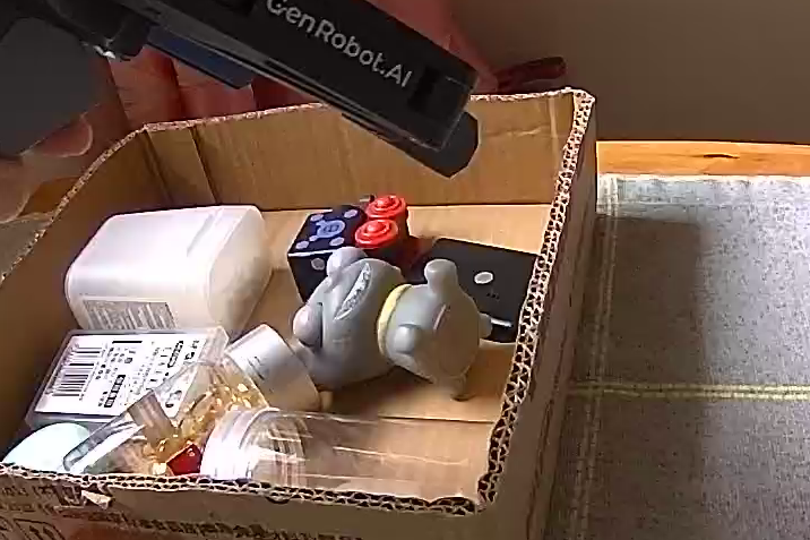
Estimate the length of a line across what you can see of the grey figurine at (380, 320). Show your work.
Physical span ≈ 7.2 cm
Endpoints: (295, 316), (487, 326)
Apparent span = √((487 − 295)² + (326 − 316)²) = 192 px
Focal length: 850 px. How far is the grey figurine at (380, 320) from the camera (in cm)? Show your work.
Depth = focal length × physical span / apparent span = 850 × 7.2 / 192 = 31.9 cm
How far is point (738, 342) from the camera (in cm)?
35.5
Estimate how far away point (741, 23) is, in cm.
118.7
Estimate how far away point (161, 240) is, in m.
0.358
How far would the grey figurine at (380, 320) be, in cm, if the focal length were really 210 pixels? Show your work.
Depth = focal length × physical span / apparent span = 210 × 7.2 / 192 = 7.9 cm
